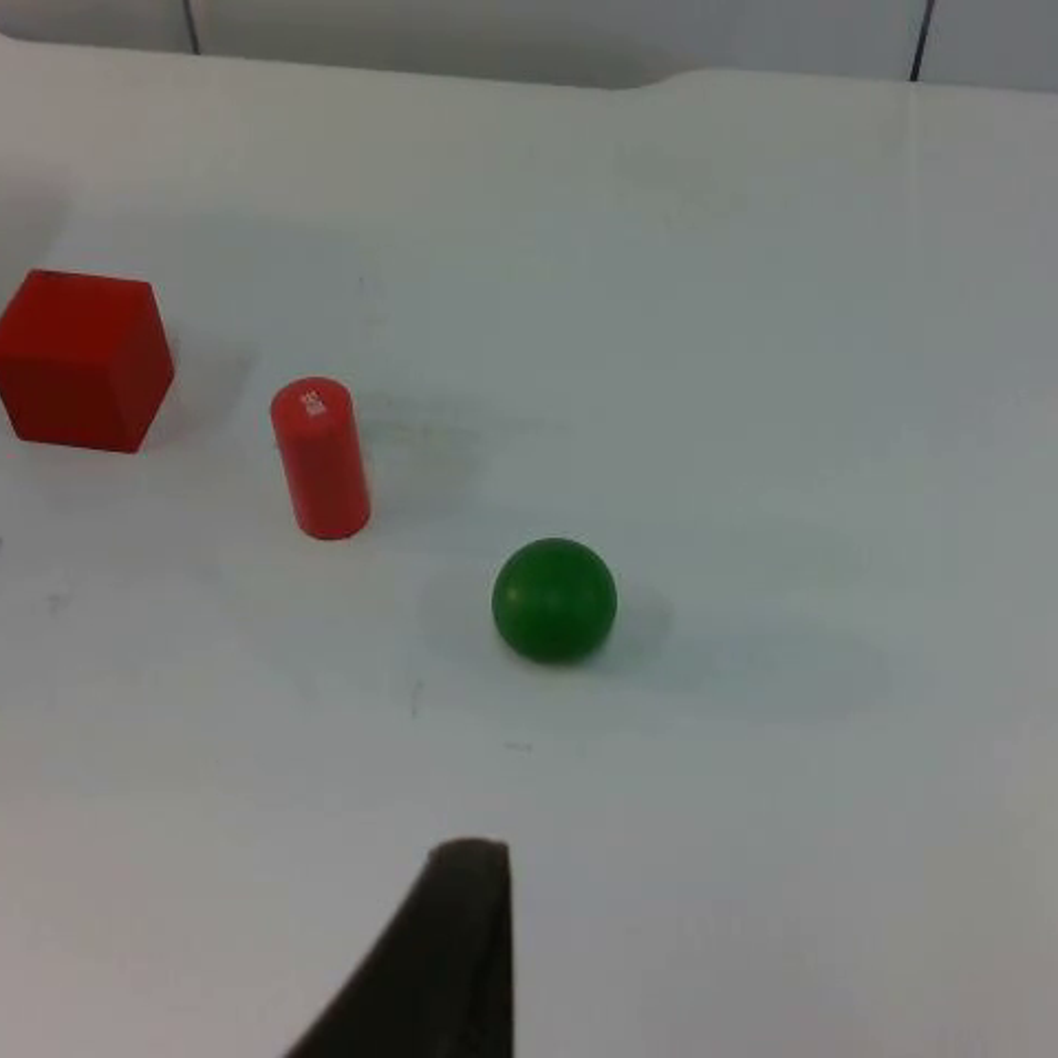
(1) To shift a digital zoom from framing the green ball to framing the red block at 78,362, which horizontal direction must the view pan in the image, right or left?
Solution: Left.
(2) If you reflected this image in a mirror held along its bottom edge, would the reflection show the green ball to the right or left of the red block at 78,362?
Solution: Right.
